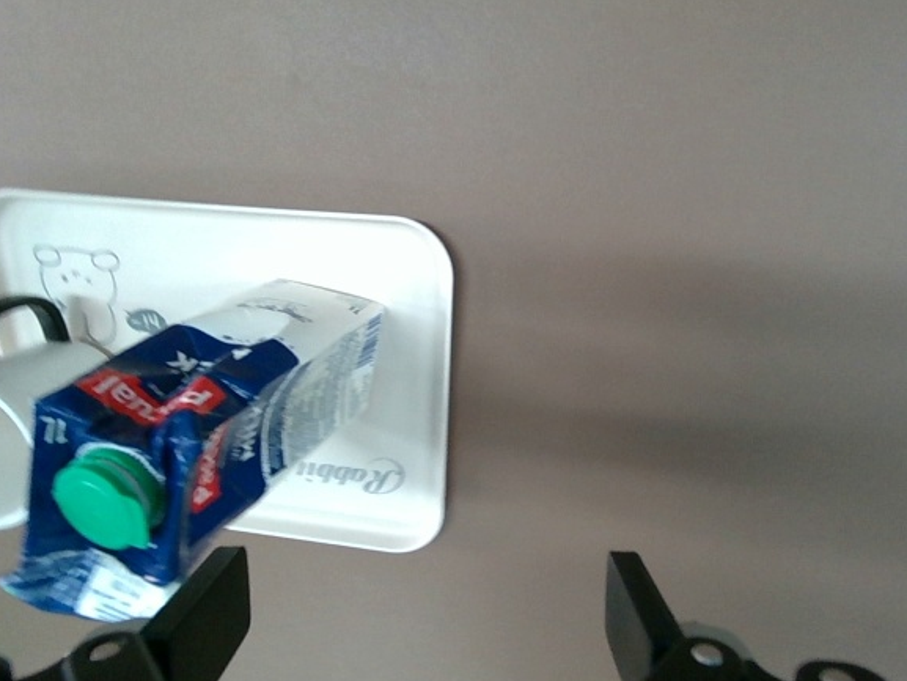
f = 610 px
- Whether the cup is to the gripper's right.
A) Yes
B) No
- B
- Find the gripper displacement, left-right and up-down in the camera view, that aligns it with the green cap.
A) left 101 mm, then up 13 mm
B) right 101 mm, then up 13 mm
- A
- How far must the end effector move forward until its tips are level with the cup?
A) 319 mm
B) 170 mm
C) 48 mm
D) 90 mm
- B
